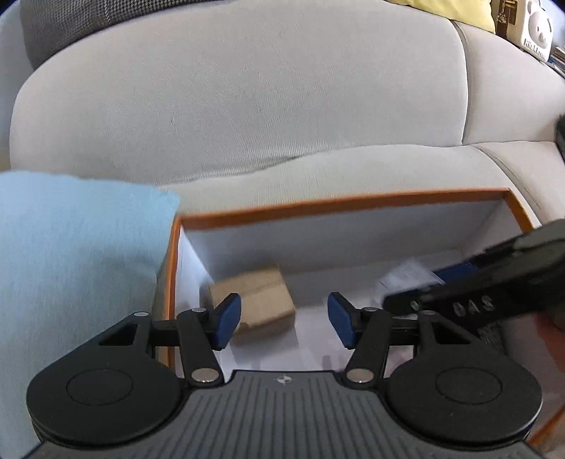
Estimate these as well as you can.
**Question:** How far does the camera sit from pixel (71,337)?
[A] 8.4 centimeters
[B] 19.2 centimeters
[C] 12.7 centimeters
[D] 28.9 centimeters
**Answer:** C

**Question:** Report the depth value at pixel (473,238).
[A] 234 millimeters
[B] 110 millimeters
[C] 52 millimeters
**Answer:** A

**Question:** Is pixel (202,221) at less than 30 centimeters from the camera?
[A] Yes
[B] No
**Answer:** A

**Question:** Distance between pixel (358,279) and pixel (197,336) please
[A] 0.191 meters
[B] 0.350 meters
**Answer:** A

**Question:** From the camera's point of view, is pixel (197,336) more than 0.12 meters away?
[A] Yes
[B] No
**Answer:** B

